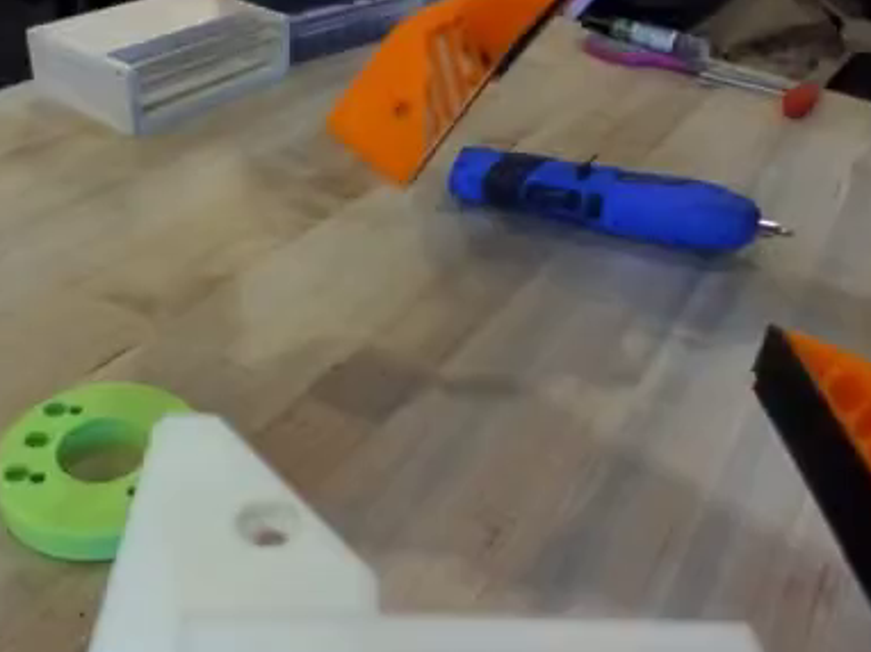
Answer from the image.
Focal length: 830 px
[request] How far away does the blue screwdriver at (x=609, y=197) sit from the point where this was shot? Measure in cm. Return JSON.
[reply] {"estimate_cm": 54.2}
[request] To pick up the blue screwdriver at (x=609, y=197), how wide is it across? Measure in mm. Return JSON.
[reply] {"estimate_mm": 43}
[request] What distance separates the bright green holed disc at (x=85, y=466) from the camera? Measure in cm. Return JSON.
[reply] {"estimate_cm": 36.2}
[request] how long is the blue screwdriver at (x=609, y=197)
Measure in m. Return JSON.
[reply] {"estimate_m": 0.223}
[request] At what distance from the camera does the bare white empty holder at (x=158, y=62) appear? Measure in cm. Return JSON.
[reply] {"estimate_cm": 62.6}
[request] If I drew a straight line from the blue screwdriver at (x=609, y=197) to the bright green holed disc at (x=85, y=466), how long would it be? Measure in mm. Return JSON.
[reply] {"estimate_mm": 363}
